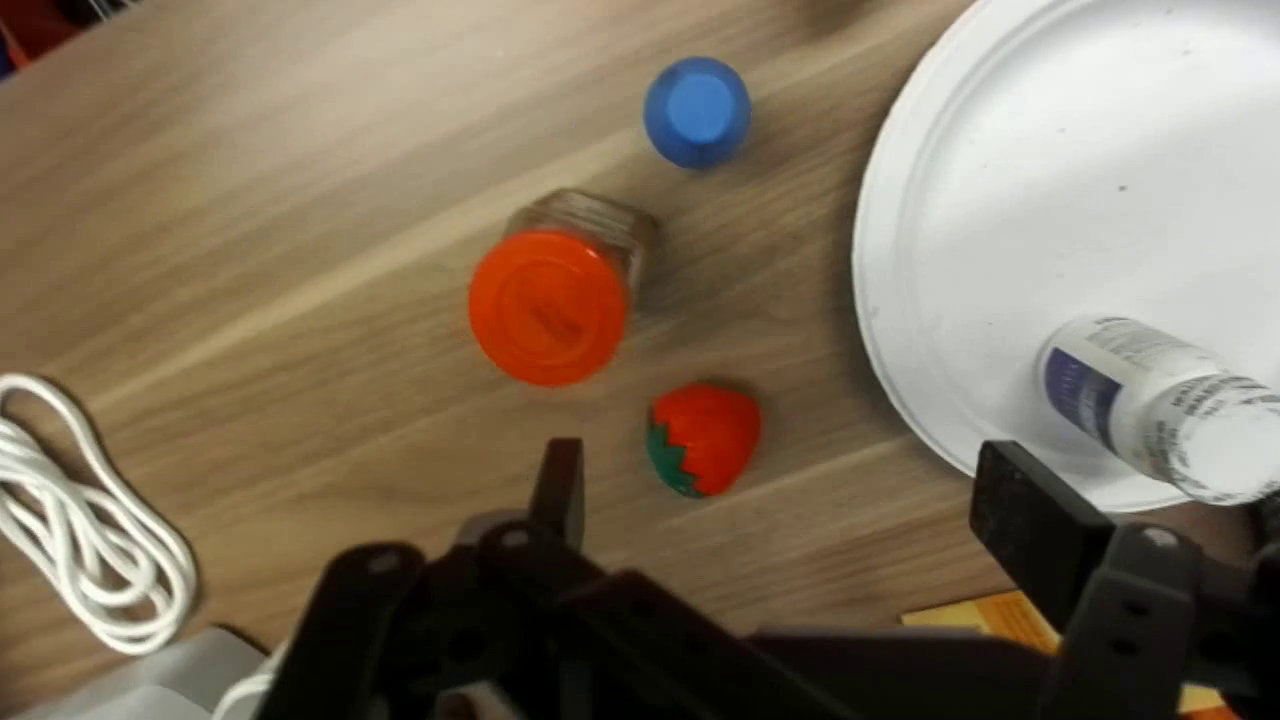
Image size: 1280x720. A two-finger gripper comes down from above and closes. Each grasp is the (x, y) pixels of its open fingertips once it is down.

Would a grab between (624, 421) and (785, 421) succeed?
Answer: Yes

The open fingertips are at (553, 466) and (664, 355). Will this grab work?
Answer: No

